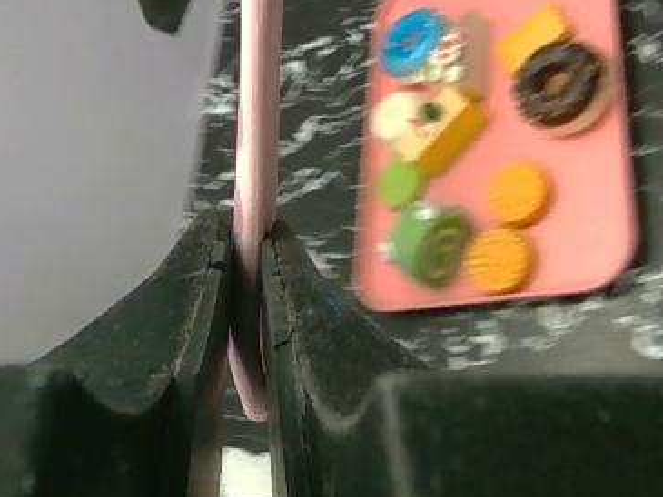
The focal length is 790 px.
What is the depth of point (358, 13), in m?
0.78
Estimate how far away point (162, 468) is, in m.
0.05
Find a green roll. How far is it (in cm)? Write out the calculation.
Pixel: (427, 240)
Endpoints: (411, 280), (444, 207)
Span in pixels = √((444 - 411)² + (280 - 207)²) = 80 px
Real span ≈ 5.7 cm
Distance from the camera = focal length × real span / span in pixels = 790 × 5.7 / 80 = 56.3 cm
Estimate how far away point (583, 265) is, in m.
0.50
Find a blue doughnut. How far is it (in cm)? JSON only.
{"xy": [411, 40], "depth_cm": 66.3}
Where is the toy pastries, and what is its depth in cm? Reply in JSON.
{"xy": [435, 127], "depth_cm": 60.0}
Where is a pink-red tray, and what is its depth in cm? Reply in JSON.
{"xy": [600, 240], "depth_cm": 50.2}
